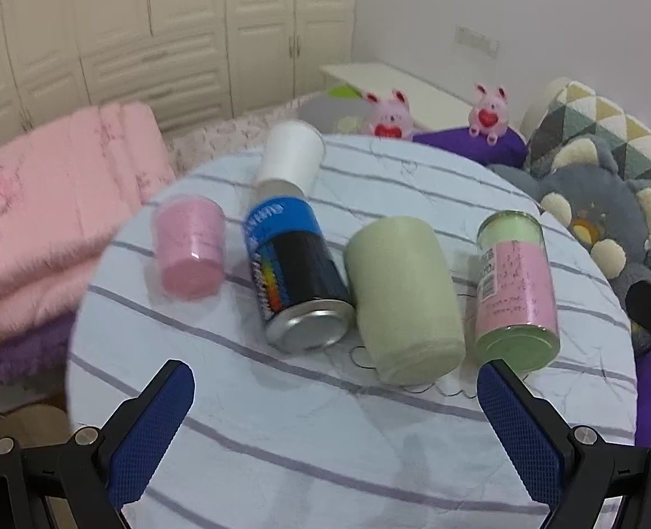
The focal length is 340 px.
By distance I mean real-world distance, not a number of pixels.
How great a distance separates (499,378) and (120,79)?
6.382 ft

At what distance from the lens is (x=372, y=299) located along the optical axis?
223 mm

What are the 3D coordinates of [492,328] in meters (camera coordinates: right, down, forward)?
(0.114, 0.044, 0.212)

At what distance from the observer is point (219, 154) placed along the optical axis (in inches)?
49.20

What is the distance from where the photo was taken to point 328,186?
0.389 meters

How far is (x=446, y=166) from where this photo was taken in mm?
433

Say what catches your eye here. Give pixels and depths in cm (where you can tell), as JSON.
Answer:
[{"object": "white paper cup", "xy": [291, 155], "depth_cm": 33.1}, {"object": "small pink cup", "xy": [189, 246], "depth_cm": 24.9}, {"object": "round striped table", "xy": [341, 483], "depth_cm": 18.2}, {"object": "folded pink quilt", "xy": [24, 238]}, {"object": "pale green cup", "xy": [405, 299], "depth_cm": 21.3}]

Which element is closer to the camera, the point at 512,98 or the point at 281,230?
the point at 281,230

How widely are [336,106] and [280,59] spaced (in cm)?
83.9

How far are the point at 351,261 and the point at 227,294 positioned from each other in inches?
4.29

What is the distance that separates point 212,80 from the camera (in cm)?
162.2

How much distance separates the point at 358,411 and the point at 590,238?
741mm

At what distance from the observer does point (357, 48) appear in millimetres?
1802

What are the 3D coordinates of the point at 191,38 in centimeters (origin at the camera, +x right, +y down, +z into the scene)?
(-70.0, -116.5, 139.2)

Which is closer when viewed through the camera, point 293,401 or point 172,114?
point 293,401

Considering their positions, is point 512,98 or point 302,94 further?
point 302,94

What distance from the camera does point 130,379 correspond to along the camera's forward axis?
22.1cm

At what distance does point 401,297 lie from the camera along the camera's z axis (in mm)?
214
